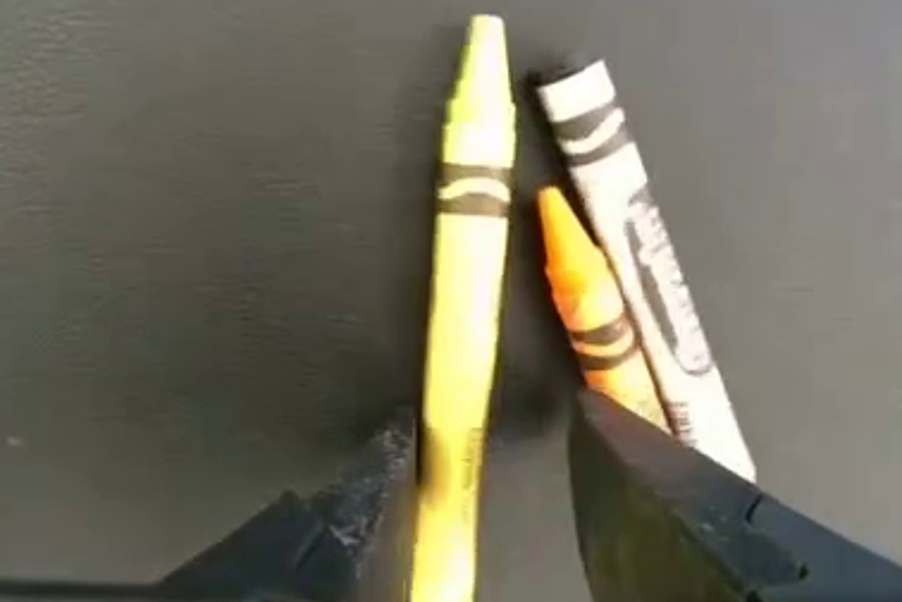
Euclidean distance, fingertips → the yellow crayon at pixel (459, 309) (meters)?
0.02 m

